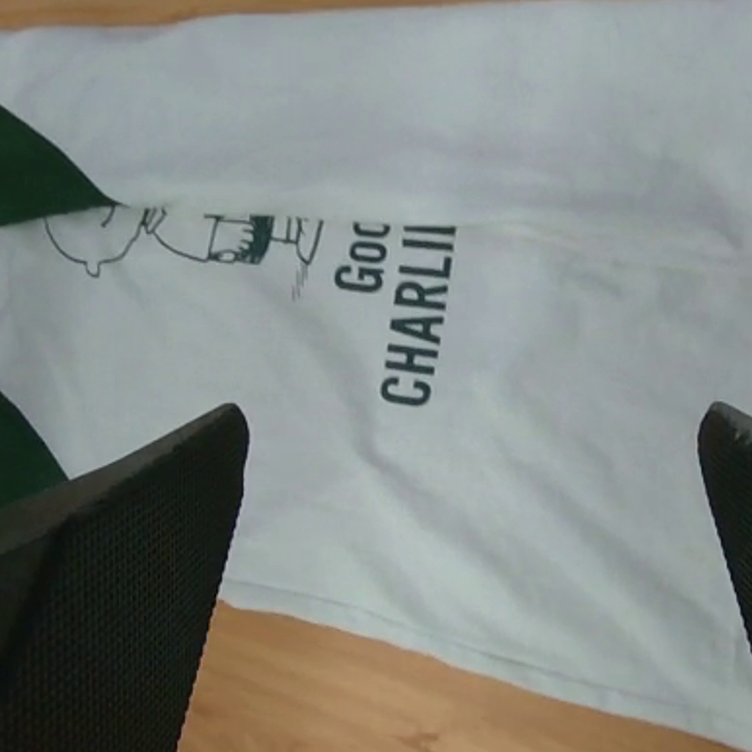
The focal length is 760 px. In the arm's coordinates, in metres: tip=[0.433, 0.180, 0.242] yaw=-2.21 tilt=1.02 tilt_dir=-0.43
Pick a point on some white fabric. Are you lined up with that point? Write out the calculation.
White fabric: pixel (651, 166)
Going straight down, the gripper lands at: (635, 420)
Error right in the picture ≈ 0.012 m
Error up in the picture ≈ 0.121 m
Picture right, in the arm's axes = (cos(yaw), sin(yaw)) = (cos(-2.21), sin(-2.21)) = (-0.597, -0.803)
Picture up, in the arm's axes = (-sin(yaw), cos(yaw)) = (0.803, -0.597)
Move = error right * picture right + error up * picture up = 0.012 * (-0.597, -0.803) + 0.121 * (0.803, -0.597) = (0.090, -0.082) m
Goal = tip + move = (0.433, 0.180) + (0.090, -0.082) = (0.523, 0.098) m
Distance to move = sqrt(0.090^2 + (-0.082)^2) = 0.122 m
Lined up (within 0.02 m)? 0.122 >= 0.02, so no
